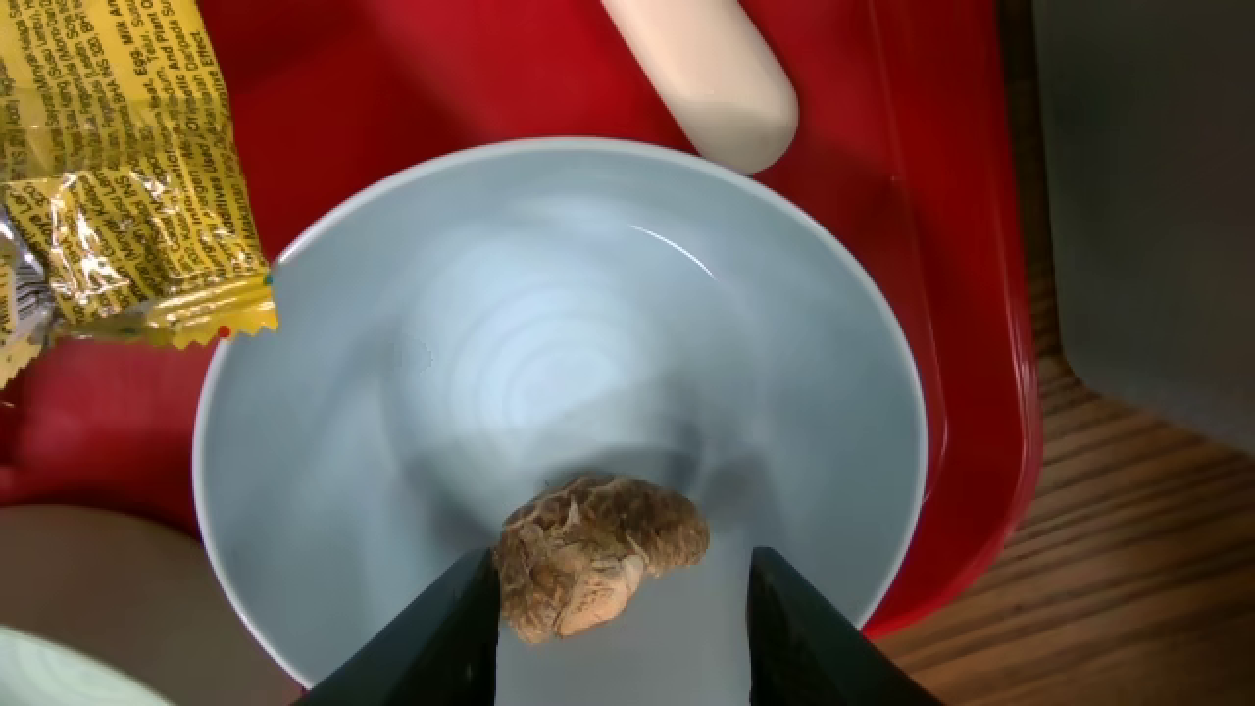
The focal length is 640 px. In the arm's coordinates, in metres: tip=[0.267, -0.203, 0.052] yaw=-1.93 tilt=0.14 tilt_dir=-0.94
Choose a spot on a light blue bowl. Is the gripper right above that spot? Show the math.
Light blue bowl: pixel (569, 306)
Going straight down, the gripper lands at: (604, 414)
Gap right in the picture ≈ -0.008 m
Gap up in the picture ≈ 0.026 m
Picture right, in the arm's axes = (cos(yaw), sin(yaw)) = (cos(-1.93), sin(-1.93)) = (-0.352, -0.936)
Picture up, in the arm's axes = (-sin(yaw), cos(yaw)) = (0.936, -0.352)
Move = gap right × picture right + gap up × picture up = -0.008 × (-0.352, -0.936) + 0.026 × (0.936, -0.352) = (0.027, -0.002) m
New position = tip + move = (0.267, -0.203) + (0.027, -0.002) = (0.294, -0.205) m
Distance to move = √(0.027² + (-0.002)²) = 0.027 m
Lined up (within 0.02 m)? 0.027 ≥ 0.02, so no
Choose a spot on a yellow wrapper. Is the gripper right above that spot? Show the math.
Yellow wrapper: pixel (124, 197)
Going straight down, the gripper lands at: (604, 414)
Gap right in the picture ≈ -0.063 m
Gap up in the picture ≈ 0.056 m
Picture right, in the arm's axes = (cos(yaw), sin(yaw)) = (cos(-1.93), sin(-1.93)) = (-0.352, -0.936)
Picture up, in the arm's axes = (-sin(yaw), cos(yaw)) = (0.936, -0.352)
Move = gap right × picture right + gap up × picture up = -0.063 × (-0.352, -0.936) + 0.056 × (0.936, -0.352) = (0.075, 0.039) m
New position = tip + move = (0.267, -0.203) + (0.075, 0.039) = (0.342, -0.164) m
Distance to move = √(0.075² + 0.039²) = 0.085 m
Lined up (within 0.02 m)? 0.085 ≥ 0.02, so no
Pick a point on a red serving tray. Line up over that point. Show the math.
Red serving tray: pixel (377, 85)
Going straight down, the gripper lands at: (604, 414)
Gap right in the picture ≈ -0.044 m
Gap up in the picture ≈ 0.071 m
Picture right, in the arm's axes = (cos(yaw), sin(yaw)) = (cos(-1.93), sin(-1.93)) = (-0.352, -0.936)
Picture up, in the arm's axes = (-sin(yaw), cos(yaw)) = (0.936, -0.352)
Move = gap right × picture right + gap up × picture up = -0.044 × (-0.352, -0.936) + 0.071 × (0.936, -0.352) = (0.082, 0.016) m
New position = tip + move = (0.267, -0.203) + (0.082, 0.016) = (0.349, -0.187) m
Distance to move = √(0.082² + 0.016²) = 0.084 m
Lined up to begin with (within 0.02 m)? 0.084 ≥ 0.02, so no
